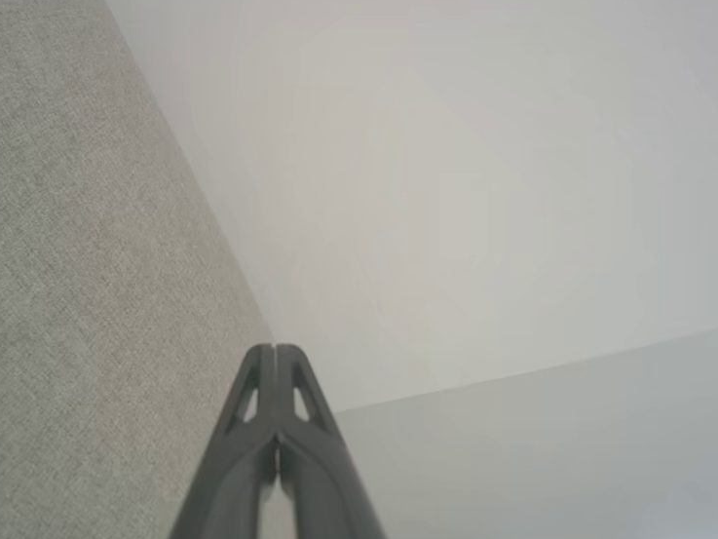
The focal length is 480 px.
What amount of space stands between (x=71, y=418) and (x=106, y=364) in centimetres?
3.4

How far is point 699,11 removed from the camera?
0.495 m

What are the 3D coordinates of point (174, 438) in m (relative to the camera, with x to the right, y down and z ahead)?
(-0.100, 0.092, 0.246)

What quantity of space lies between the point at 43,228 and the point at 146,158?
0.436 feet

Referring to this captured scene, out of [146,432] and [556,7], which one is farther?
[556,7]

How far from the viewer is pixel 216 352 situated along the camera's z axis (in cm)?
32.1

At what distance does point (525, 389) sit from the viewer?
78.5cm

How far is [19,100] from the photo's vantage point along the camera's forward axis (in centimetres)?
20.6

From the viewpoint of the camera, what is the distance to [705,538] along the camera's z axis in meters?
0.832

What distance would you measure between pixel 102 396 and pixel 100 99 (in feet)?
0.617

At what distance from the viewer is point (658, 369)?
0.754 m

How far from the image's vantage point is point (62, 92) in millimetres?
242

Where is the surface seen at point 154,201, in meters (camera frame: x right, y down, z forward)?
(-0.137, -0.047, 0.304)

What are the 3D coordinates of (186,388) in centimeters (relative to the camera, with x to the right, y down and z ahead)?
(-10.2, 7.1, 27.0)

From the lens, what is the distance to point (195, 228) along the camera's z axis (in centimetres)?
35.7

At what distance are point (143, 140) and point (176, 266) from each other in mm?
97

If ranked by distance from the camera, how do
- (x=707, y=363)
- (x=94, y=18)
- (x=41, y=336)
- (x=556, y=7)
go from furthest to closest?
(x=707, y=363)
(x=556, y=7)
(x=94, y=18)
(x=41, y=336)

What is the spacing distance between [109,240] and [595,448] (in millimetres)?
807

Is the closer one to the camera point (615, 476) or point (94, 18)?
point (94, 18)

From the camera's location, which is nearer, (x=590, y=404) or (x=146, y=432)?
(x=146, y=432)

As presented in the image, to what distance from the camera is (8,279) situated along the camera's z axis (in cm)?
17.1

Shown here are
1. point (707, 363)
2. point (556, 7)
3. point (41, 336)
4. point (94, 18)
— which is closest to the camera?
point (41, 336)

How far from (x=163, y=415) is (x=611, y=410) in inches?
28.95
